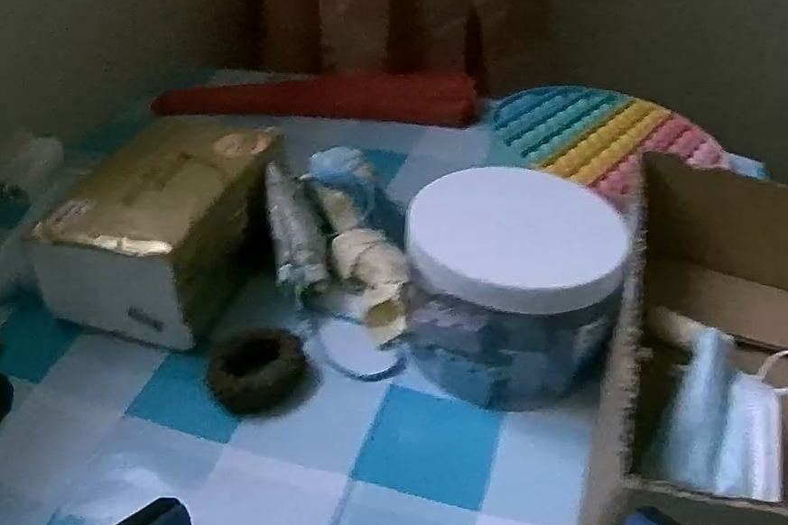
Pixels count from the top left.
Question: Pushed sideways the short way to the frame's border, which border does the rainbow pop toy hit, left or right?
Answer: Right.

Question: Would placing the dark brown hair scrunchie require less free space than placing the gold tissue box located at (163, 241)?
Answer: Yes.

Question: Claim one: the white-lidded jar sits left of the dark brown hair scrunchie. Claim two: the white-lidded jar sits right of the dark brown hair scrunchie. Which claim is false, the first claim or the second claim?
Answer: The first claim.

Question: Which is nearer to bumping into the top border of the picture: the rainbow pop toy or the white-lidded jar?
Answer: The rainbow pop toy.

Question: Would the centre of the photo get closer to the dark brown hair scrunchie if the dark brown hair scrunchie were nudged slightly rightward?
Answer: Yes.

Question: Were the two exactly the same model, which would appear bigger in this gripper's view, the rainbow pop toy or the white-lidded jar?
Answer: The white-lidded jar.

